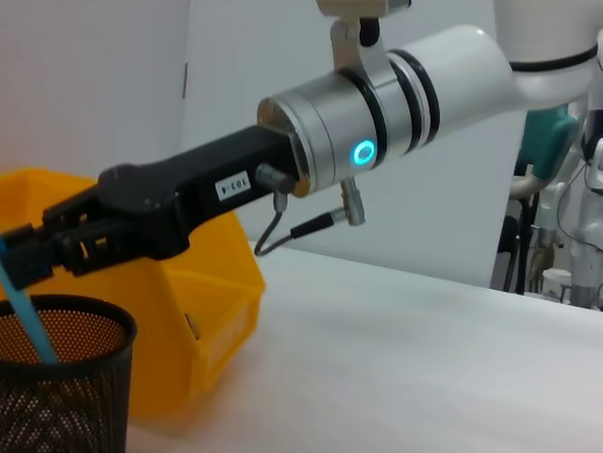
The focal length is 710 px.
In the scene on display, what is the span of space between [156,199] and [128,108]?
432 millimetres

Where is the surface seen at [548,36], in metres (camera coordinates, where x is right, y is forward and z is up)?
(0.137, 0.399, 0.106)

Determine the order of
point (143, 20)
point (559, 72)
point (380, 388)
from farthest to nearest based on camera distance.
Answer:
point (143, 20) → point (380, 388) → point (559, 72)

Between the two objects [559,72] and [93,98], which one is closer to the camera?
[559,72]

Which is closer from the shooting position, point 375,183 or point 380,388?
point 380,388

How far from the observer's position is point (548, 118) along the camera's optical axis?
1.596 metres

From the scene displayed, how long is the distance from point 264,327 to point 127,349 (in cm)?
29.9

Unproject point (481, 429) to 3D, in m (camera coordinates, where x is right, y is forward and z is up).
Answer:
(0.127, 0.511, -0.143)

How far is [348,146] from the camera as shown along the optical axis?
1.244 ft

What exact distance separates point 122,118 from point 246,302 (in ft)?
1.010

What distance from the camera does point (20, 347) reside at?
37.6 cm

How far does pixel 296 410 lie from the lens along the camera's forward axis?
0.501 meters

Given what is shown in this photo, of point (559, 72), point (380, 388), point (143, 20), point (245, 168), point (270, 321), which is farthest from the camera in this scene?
point (143, 20)

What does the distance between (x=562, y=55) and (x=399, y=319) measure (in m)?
0.343

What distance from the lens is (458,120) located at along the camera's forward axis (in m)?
0.410

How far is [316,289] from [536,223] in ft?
5.550

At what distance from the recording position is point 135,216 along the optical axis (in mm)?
335

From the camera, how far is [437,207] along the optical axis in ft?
2.700

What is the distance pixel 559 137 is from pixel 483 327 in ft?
3.201

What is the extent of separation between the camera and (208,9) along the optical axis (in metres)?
0.830

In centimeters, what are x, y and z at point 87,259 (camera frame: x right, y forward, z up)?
(-10.3, 34.1, -1.6)

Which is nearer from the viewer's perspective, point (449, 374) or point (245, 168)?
point (245, 168)

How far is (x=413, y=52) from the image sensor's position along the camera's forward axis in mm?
401
